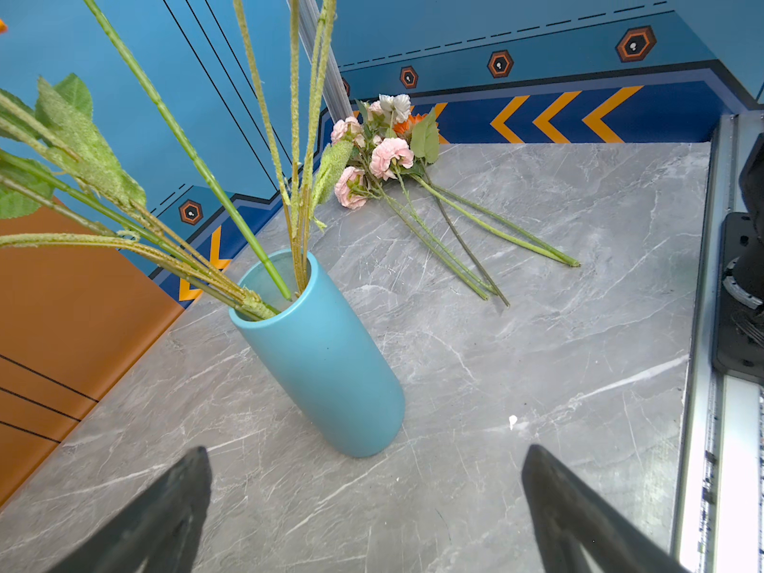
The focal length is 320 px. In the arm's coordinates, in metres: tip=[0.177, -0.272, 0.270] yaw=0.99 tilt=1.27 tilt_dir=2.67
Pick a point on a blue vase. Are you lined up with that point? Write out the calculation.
Blue vase: pixel (313, 344)
Where the gripper would land if lowered straight down: (460, 568)
Error right in the picture ≈ -0.060 m
Error up in the picture ≈ 0.099 m
Picture right, in the arm's axes = (cos(yaw), sin(yaw)) = (cos(0.99), sin(0.99)) = (0.549, 0.836)
Picture up, in the arm's axes = (-sin(yaw), cos(yaw)) = (-0.836, 0.549)
Move = error right * picture right + error up * picture up = -0.060 * (0.549, 0.836) + 0.099 * (-0.836, 0.549) = (-0.116, 0.004) m
New position = tip + move = (0.177, -0.272) + (-0.116, 0.004) = (0.061, -0.268) m
Length of the move = sqrt((-0.116)^2 + 0.004^2) = 0.116 m
Lined up (within 0.02 m)? 0.116 >= 0.02, so no
